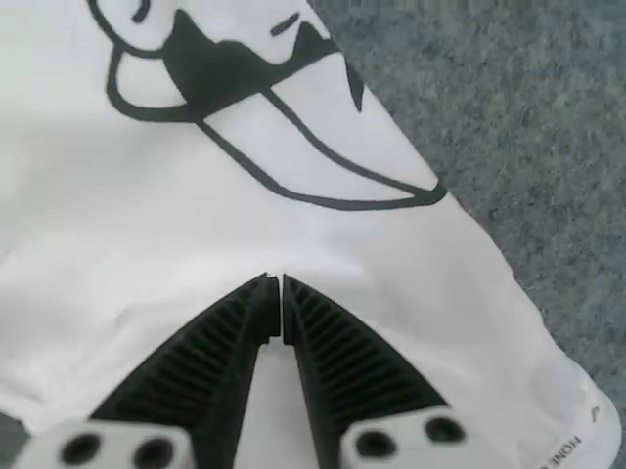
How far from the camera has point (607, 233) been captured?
17.8 centimetres

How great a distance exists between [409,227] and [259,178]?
50 millimetres

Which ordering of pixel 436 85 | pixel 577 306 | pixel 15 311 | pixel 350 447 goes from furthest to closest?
pixel 577 306, pixel 436 85, pixel 15 311, pixel 350 447

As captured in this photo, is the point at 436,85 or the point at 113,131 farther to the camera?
the point at 436,85

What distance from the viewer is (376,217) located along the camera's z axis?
0.139 meters

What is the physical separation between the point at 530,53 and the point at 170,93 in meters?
0.124

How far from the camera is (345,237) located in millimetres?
137

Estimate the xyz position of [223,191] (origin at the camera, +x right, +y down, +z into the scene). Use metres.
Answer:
(-0.025, -0.011, 0.131)

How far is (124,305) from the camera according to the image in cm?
12.6

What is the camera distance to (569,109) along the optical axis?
16.5 cm

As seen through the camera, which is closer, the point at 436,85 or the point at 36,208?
the point at 36,208

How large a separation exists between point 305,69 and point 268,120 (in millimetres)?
19

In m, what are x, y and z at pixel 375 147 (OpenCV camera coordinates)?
(0.022, -0.026, 0.142)

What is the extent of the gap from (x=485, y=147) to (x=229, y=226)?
9.5cm

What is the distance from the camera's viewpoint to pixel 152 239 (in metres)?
0.128

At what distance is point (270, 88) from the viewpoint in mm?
134

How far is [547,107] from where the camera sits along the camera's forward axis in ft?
0.534

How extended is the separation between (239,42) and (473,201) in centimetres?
9.6

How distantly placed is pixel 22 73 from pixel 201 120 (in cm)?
4.7

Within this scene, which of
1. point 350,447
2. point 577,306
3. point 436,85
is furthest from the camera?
point 577,306

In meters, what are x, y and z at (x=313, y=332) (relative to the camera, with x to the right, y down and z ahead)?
(0.001, 0.025, 0.107)

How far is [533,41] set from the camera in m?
0.158

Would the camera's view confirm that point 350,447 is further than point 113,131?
No
